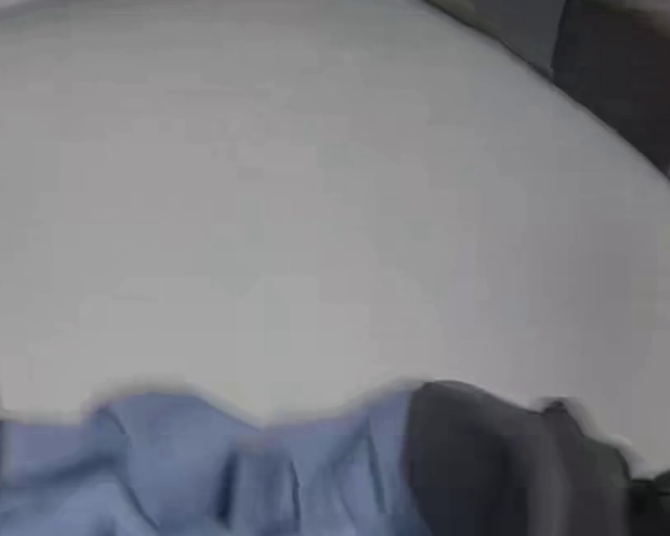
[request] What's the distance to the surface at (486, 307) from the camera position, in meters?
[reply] roughly 0.309 m
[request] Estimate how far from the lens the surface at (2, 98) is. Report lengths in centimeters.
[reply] roughly 48.5 cm
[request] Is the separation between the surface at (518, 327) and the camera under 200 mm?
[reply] no
